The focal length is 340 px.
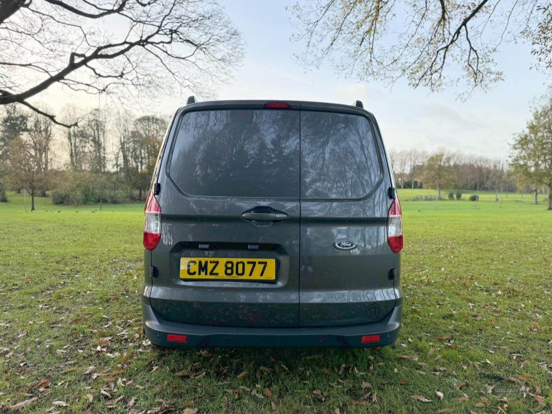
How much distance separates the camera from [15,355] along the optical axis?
312 cm

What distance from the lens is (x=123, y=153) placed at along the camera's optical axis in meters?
44.8

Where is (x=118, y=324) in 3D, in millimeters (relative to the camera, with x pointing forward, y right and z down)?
(3906, -1799, 1347)

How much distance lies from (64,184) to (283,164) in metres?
38.7

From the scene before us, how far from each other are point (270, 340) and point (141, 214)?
24.8 meters

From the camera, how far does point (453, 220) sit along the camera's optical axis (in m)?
19.9

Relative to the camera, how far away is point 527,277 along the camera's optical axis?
251 inches

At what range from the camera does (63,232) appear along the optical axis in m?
12.5

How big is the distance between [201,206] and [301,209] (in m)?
0.67

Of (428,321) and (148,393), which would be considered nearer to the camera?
(148,393)

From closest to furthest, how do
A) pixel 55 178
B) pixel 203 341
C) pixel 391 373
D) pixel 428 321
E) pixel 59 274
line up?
pixel 203 341
pixel 391 373
pixel 428 321
pixel 59 274
pixel 55 178

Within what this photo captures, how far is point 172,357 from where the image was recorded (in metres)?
3.10

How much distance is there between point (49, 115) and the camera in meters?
12.9

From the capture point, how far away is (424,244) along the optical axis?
10.7 meters

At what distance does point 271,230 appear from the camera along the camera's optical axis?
2291 mm

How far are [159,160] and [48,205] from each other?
146 ft

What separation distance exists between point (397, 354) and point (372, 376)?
54 cm

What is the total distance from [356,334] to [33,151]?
1436 inches

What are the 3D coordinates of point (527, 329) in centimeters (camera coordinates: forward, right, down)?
(384, 283, 138)

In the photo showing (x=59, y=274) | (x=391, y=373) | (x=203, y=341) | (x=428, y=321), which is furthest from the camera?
(x=59, y=274)

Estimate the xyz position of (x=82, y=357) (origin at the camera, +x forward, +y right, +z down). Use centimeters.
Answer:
(311, -177, 137)

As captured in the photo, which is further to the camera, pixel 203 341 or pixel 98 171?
pixel 98 171
